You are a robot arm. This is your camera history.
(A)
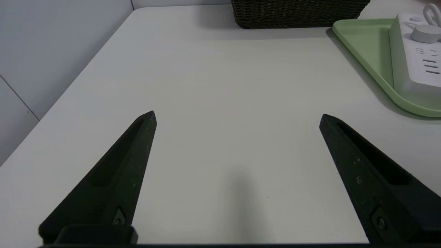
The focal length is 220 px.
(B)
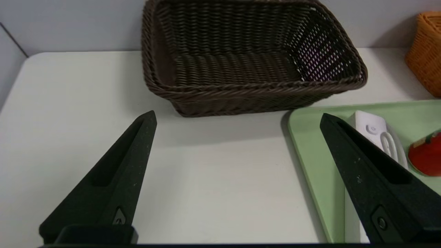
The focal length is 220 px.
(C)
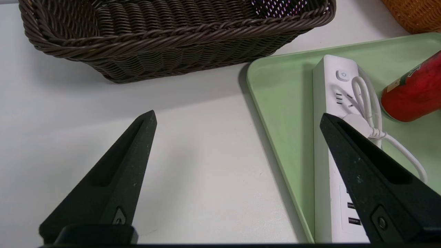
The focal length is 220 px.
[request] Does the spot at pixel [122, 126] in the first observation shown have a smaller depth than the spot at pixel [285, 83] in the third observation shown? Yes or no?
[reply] yes
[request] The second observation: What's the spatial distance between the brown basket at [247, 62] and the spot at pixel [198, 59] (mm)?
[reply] about 93 millimeters
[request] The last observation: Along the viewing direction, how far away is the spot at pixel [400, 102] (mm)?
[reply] about 282 millimeters
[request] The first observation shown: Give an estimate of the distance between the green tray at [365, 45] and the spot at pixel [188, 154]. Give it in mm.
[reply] about 351 millimeters
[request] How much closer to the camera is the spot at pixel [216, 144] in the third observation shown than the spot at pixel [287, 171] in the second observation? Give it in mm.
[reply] 58 millimeters
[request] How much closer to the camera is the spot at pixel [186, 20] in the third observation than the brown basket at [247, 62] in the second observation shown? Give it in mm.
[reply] 96 millimeters
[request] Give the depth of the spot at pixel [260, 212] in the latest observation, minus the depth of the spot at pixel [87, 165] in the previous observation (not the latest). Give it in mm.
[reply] -60 millimeters
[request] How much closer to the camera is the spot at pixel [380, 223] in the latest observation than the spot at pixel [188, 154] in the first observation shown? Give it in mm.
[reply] 150 millimeters
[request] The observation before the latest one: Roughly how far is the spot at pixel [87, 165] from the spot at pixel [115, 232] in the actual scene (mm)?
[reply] about 283 millimeters
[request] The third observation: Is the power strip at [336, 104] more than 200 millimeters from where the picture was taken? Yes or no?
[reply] yes
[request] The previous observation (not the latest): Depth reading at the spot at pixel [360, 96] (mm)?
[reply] about 416 millimeters
